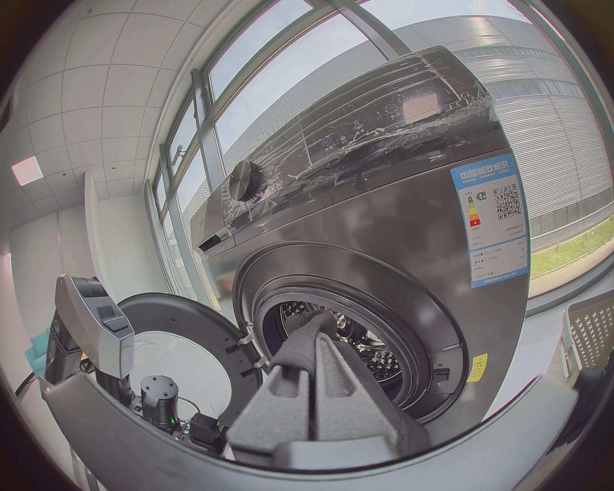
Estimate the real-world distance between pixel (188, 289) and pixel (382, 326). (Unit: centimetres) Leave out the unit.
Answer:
341.2
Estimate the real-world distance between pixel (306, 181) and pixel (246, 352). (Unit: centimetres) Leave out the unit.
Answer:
39.5
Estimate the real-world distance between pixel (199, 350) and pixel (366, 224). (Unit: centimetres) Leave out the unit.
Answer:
42.3
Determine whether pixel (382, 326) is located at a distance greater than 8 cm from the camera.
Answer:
Yep
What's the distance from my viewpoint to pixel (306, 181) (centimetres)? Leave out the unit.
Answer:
17.0
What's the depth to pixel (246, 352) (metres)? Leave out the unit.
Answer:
0.343
